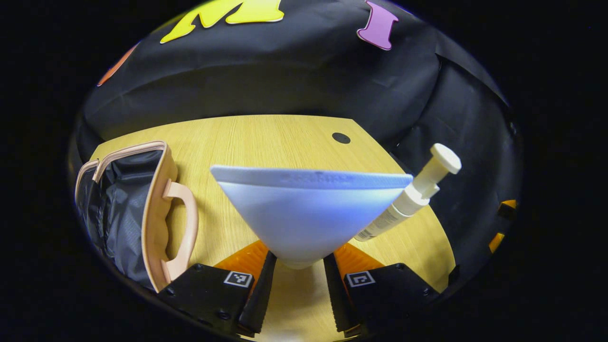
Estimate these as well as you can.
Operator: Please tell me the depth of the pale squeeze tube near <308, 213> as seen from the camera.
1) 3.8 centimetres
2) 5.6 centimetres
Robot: 2)
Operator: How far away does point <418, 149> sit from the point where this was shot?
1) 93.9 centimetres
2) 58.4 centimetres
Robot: 2)
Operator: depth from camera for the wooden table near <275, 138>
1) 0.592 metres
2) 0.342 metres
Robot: 2)
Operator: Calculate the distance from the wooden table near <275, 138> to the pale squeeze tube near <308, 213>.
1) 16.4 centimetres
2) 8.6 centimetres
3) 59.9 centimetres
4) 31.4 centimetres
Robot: 4)
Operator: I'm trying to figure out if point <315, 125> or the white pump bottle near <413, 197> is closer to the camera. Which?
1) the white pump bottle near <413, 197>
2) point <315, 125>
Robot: 1)
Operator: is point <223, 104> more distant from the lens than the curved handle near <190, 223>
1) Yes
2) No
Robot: 1)
